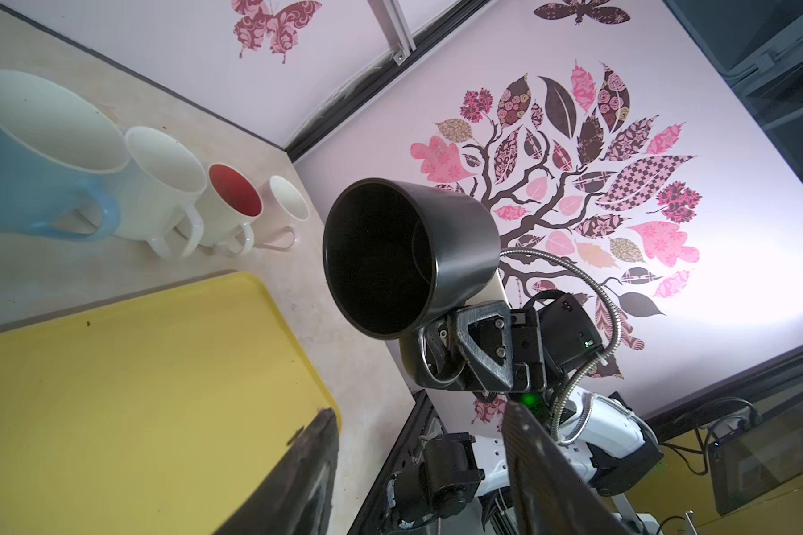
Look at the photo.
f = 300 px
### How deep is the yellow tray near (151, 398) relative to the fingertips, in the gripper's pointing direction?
Only counting the approach direction, the yellow tray near (151, 398) is forward of the fingertip plane by 12.9 centimetres.

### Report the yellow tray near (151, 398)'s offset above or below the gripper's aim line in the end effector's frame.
The up/down move of the end effector in its own frame that lines it up with the yellow tray near (151, 398) is 14.7 centimetres down.

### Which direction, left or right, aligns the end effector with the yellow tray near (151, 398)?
To line up with the yellow tray near (151, 398), the gripper must shift left.

